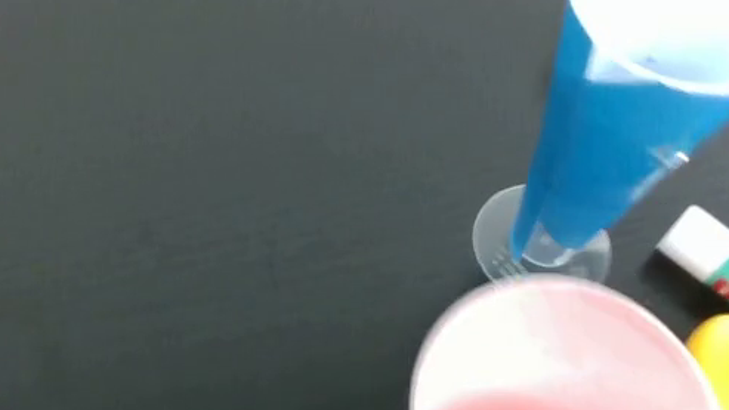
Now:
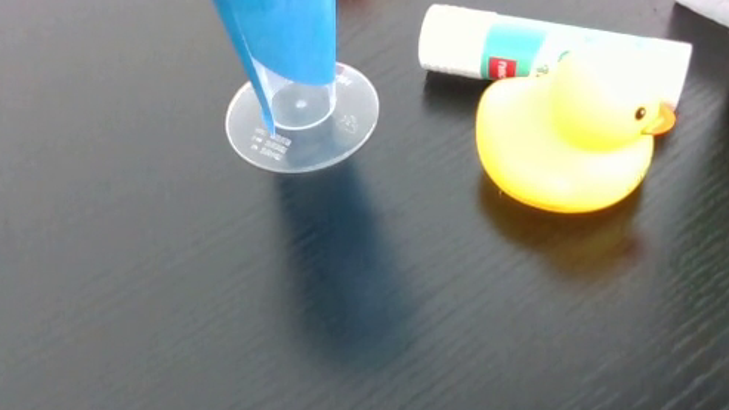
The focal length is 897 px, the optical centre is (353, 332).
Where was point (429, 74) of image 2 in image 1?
[657, 252]
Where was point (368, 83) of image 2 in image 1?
[607, 239]
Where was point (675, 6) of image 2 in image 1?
out of view
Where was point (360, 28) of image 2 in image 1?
hidden
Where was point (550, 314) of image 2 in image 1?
out of view
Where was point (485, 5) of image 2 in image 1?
out of view
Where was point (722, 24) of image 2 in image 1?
out of view
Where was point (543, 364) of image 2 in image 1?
out of view
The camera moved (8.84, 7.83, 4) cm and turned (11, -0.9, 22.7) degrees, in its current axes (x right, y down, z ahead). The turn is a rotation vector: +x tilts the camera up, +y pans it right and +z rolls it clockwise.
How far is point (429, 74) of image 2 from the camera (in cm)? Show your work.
Same point in image 1: (657, 252)
Lens distortion: small
Without the rotation = (657, 252) rotated by (-11, 0.9, -22.7) degrees = (648, 307)
Parallax in y = 307 − 74 = 233 px
Pixels from centre = 307 − 332 = -25 px
Depth = (focal length × move down − pixels from centre × move ahead) / parallax = (897 × 7.83 − (-25) × 4) / 233 = (7023.51 − (-100)) / 233 = 7123.51 / 233 = 30.6 cm
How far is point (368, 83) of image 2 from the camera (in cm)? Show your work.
Same point in image 1: (607, 239)
Lens distortion: small
Without the rotation = (607, 239) rotated by (-11, 0.9, -22.7) degrees = (597, 314)
Parallax in y = 314 − 83 = 231 px
Pixels from centre = 314 − 332 = -18 px
Depth = (focal length × move down − pixels from centre × move ahead) / parallax = (897 × 7.83 − (-18) × 4) / 231 = (7023.51 − (-72)) / 231 = 7095.51 / 231 = 30.7 cm
